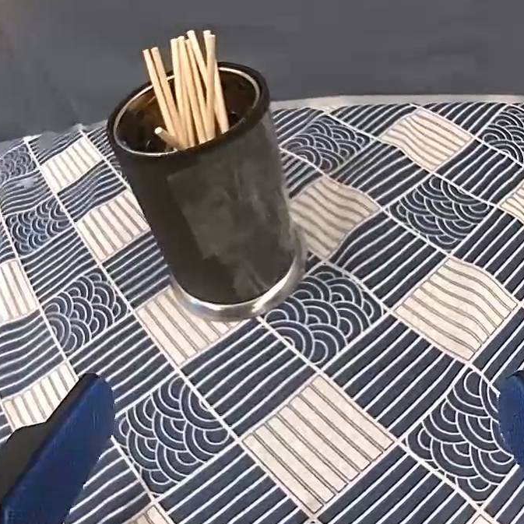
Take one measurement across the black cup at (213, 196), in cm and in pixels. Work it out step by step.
Actual span ≈ 9.6 cm
Endpoints: (144, 216), (283, 176)
Apparent span = √((283 − 144)² + (216 − 176)²) = 145 px
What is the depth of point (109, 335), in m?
0.37
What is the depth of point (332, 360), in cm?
33.5
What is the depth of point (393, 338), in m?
0.34
